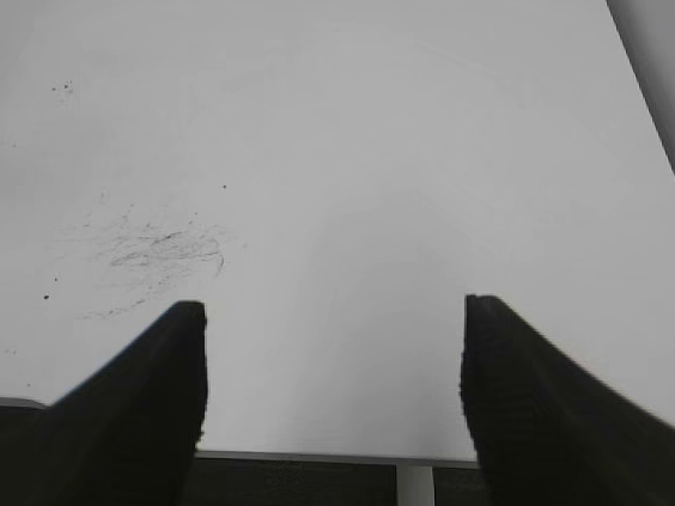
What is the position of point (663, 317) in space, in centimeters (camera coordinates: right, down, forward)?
(21.5, 4.2, 39.1)

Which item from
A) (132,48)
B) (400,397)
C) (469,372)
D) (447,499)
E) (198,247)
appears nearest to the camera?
(469,372)

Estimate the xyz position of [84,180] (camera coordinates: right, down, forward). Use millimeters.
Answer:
(-185, -54, 433)

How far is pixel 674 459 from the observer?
0.224 feet

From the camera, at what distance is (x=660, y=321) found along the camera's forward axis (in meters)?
0.389

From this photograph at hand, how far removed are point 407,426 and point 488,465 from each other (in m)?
0.247

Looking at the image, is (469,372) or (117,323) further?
(117,323)

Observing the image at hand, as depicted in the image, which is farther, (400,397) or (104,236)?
(104,236)

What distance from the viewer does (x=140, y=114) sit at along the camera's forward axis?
0.471 metres

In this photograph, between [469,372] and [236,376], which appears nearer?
[469,372]

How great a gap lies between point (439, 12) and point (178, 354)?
53.7cm

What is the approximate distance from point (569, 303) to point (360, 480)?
0.798m

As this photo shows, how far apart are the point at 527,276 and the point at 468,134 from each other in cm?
13.5

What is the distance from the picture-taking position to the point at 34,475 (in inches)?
2.60

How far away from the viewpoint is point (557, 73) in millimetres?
516

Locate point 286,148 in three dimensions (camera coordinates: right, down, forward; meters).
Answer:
(-0.040, -0.082, 0.457)

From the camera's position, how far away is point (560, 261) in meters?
0.411

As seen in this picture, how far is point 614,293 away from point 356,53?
0.295 m

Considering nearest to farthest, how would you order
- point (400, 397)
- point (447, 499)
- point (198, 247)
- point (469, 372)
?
1. point (469, 372)
2. point (400, 397)
3. point (198, 247)
4. point (447, 499)

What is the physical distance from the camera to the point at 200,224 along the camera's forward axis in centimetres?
41.6

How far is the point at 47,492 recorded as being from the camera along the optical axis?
0.063 meters

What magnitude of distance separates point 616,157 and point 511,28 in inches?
6.72

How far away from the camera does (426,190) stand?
0.440 m
